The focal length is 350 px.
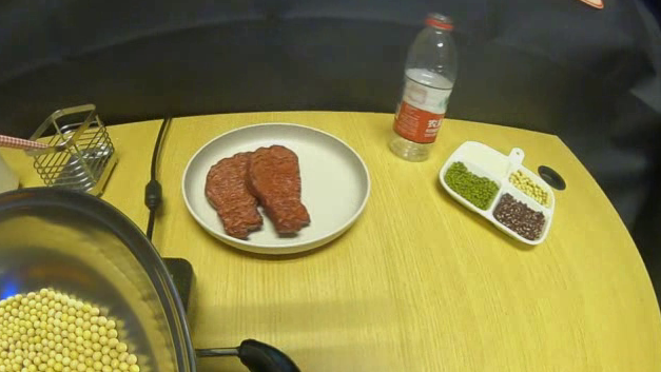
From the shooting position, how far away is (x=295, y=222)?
1.117 ft

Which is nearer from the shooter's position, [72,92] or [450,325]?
[450,325]

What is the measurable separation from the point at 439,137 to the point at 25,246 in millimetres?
552

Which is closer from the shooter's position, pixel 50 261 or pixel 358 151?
pixel 50 261

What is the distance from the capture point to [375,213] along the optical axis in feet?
1.27

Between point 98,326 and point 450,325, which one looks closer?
point 98,326

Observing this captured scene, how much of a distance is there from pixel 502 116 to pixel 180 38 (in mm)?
570

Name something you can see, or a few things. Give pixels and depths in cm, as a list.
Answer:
- tabletop (452, 325): 28.6 cm

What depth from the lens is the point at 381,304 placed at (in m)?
0.30

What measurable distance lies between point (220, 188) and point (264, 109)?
234 mm

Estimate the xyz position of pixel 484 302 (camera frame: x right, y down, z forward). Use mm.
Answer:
(167, 122, 306)

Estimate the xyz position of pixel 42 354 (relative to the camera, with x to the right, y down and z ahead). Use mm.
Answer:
(-173, 114, 126)

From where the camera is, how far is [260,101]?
0.53 m

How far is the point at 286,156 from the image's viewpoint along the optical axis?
1.349 ft

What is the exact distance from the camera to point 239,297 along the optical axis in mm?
288

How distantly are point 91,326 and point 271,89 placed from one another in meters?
0.46

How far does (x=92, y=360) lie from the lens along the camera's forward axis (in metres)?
0.14

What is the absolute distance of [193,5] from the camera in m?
0.38
